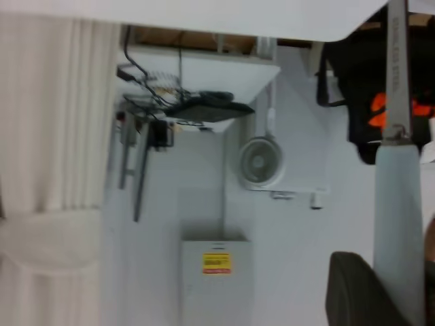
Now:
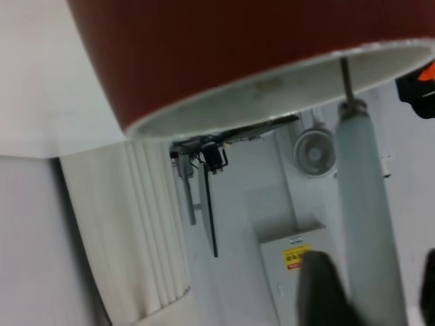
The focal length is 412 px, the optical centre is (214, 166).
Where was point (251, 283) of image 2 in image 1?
[163, 279]
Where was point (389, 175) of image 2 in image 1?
[320, 208]
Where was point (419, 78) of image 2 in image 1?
[370, 122]
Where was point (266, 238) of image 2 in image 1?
[190, 237]
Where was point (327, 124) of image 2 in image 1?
[278, 140]
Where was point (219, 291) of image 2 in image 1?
[129, 279]
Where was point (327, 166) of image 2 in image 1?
[267, 176]
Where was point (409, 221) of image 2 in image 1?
[326, 255]
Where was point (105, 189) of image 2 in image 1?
[36, 60]
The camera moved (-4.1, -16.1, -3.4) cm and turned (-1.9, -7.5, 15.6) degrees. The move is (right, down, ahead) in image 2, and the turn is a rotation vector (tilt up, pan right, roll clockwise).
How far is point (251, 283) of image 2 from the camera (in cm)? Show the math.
Match in image 1: (163, 279)
Lens distortion: small
Corrected for the turn = (163, 279) rotated by (1.9, 7.5, -15.6) degrees = (247, 266)
Disparity in y = 266 - 283 = -17 px
Pixels from centre = 266 - 166 = 100 px
Depth = (focal length * move down - pixels from centre * move ahead) / disparity = (412 * (-16.1) - 100 * (-3.4)) / (-17) = (-6633.2 - (-340)) / (-17) = -6293.2 / (-17) = 370.2 cm
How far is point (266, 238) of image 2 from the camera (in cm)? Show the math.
Match in image 1: (190, 237)
Lens distortion: small
Corrected for the turn = (190, 237) rotated by (1.9, 7.5, -15.6) degrees = (261, 220)
Disparity in y = 220 - 238 = -18 px
Pixels from centre = 220 - 166 = 54 px
Depth = (focal length * move down - pixels from centre * move ahead) / disparity = (412 * (-16.1) - 54 * (-3.4)) / (-18) = (-6633.2 - (-183.6)) / (-18) = -6449.6 / (-18) = 358.3 cm
